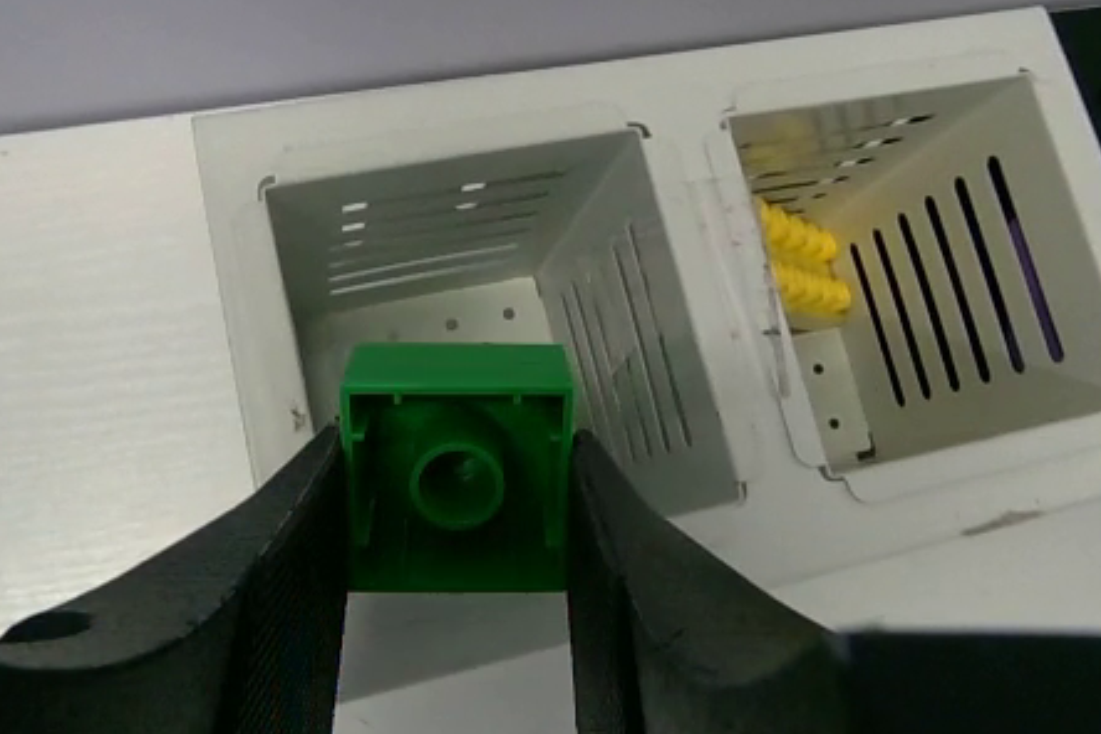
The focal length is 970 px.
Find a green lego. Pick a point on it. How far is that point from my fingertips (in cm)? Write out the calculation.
Where the fingertips would meet: pixel (461, 444), depth: about 14.9 cm
Green lego: pixel (457, 427), depth: about 13.6 cm
Ahead = object depth - fingertip depth = 13.6 - 14.9 = -1.3 cm
Right of the fingertips: about 0.0 cm
Down from the fingertips: about -0.4 cm
Distance = sqrt(ahead^2 + right^2 + down^2) = sqrt((-1.3)^2 + 0.0^2 + (-0.4)^2) = 1.4 cm
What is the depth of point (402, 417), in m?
0.139
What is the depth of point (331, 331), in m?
0.285
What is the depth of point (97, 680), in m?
0.051
